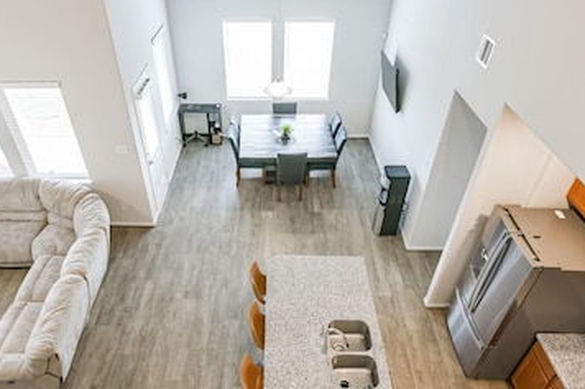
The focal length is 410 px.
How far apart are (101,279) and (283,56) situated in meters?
5.41

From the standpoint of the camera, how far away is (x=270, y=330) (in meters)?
3.43

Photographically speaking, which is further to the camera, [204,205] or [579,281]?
[204,205]

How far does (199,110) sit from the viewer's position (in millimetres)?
8206

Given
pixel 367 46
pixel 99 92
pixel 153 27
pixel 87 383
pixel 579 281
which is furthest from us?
pixel 367 46

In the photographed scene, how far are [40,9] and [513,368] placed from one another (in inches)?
247

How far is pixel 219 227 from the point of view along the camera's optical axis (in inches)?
246

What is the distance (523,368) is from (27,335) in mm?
5000

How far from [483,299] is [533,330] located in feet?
1.55

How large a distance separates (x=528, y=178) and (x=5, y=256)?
6247 millimetres

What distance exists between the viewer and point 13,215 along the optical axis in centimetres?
556

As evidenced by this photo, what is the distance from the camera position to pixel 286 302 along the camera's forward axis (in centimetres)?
367

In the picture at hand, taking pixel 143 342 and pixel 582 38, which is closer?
pixel 582 38

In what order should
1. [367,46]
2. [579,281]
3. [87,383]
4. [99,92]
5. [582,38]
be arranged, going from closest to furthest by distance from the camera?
[582,38] < [579,281] < [87,383] < [99,92] < [367,46]

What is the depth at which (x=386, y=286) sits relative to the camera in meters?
5.33

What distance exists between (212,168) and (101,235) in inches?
119

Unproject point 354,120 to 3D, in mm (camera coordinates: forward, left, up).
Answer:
(8834, -1241, 1472)

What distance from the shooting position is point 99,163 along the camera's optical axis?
559cm

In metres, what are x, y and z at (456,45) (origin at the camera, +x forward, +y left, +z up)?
(4.67, -1.71, 1.54)

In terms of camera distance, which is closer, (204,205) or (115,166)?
(115,166)

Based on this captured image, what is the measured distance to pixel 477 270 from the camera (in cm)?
425

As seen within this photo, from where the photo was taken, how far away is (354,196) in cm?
707

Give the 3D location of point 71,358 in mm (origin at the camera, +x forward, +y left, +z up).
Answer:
(4017, 2361, -1757)
